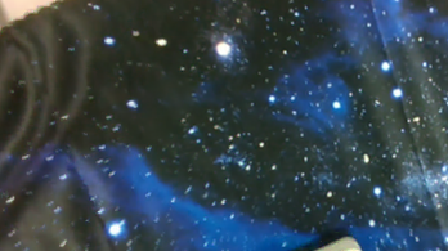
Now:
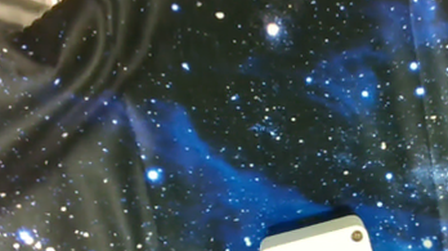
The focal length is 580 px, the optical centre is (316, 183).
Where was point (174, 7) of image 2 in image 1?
[108, 40]
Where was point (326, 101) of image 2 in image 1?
[295, 119]
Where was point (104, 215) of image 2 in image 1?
out of view
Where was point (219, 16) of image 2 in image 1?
[160, 43]
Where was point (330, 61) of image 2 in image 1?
[292, 74]
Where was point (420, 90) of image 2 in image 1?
[397, 92]
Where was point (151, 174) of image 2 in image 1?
[112, 229]
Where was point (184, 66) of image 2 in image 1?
[131, 104]
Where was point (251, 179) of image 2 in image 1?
[225, 217]
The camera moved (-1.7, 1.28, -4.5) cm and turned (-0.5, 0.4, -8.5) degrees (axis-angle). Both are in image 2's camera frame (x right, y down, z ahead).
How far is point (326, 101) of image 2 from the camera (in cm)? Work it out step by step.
In image 1: (295, 119)
Lens distortion: small
Without the rotation = (295, 119) rotated by (0.5, -0.4, 8.5) degrees = (301, 111)
Disparity in x = 301 - 326 = -25 px
Pixels from centre = 301 - 316 = -15 px
Depth = (focal length * move right - pixels from centre * move ahead) / disparity = (580 * (-1.7) - (-15) * (-4.5)) / (-25) = (-986 - 67.5) / (-25) = -1053.5 / (-25) = 42.1 cm
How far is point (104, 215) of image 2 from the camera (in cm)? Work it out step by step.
In image 1: out of view, so can't triangulate
Depth ~ 42.5 cm
